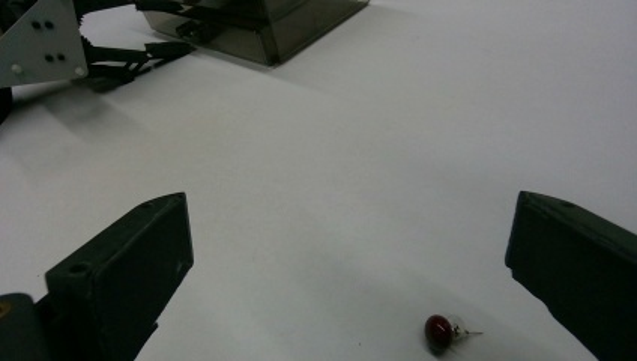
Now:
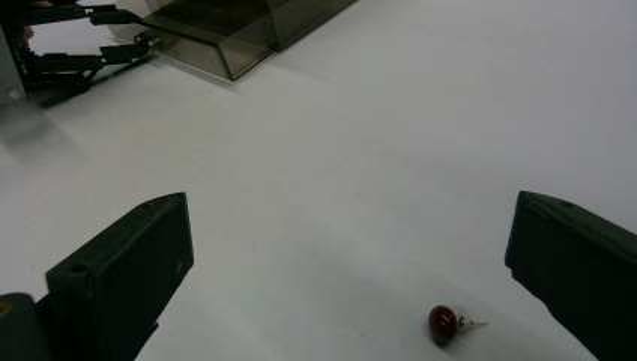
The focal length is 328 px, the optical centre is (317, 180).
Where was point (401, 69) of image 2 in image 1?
[400, 80]
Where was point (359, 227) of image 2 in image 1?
[358, 237]
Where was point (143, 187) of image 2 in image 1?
[147, 198]
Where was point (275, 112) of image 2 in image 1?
[276, 123]
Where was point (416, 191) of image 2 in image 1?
[414, 201]
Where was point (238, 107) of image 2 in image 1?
[240, 119]
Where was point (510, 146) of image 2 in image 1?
[506, 155]
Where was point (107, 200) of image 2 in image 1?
[112, 211]
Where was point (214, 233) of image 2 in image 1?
[215, 243]
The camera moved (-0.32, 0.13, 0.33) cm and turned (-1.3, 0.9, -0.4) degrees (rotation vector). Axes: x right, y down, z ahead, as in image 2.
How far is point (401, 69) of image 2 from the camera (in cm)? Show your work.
Same point in image 1: (400, 80)
Lens distortion: small
Corrected for the turn = (400, 80) rotated by (1.3, -0.9, 0.4) degrees = (396, 73)
Disparity in x = 396 − 401 = -5 px, too small to triangulate
Depth by eye ≈ 23.0 cm
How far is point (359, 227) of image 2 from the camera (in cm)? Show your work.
Same point in image 1: (358, 237)
Lens distortion: small
Corrected for the turn = (358, 237) rotated by (1.3, -0.9, 0.4) degrees = (352, 230)
Disparity in x = 352 − 359 = -7 px, too small to triangulate
Depth by eye ≈ 15.1 cm
